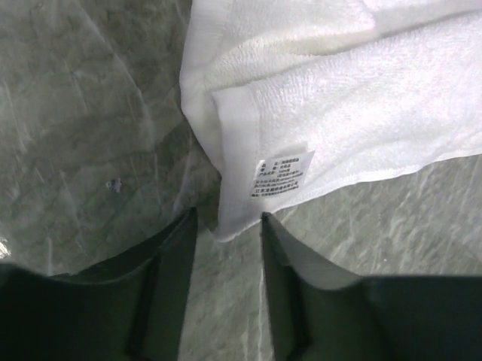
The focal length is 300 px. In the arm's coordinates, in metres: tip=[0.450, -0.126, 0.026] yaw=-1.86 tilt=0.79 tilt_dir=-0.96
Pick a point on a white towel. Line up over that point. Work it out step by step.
White towel: pixel (367, 86)
Going straight down, the gripper lands at: (227, 217)
Error right in the image: about 0.065 m
Error up in the image: about 0.063 m
Image right, in the arm's axes = (cos(yaw), sin(yaw)) = (cos(-1.86), sin(-1.86)) = (-0.285, -0.958)
Image up, in the arm's axes = (-sin(yaw), cos(yaw)) = (0.958, -0.285)
Move = error right * image right + error up * image up = 0.065 * (-0.285, -0.958) + 0.063 * (0.958, -0.285) = (0.042, -0.080) m
Target = tip + move = (0.450, -0.126) + (0.042, -0.080) = (0.492, -0.206) m
Distance to move = sqrt(0.042^2 + (-0.080)^2) = 0.090 m
Lined up already (within 0.02 m)? 0.090 >= 0.02, so no
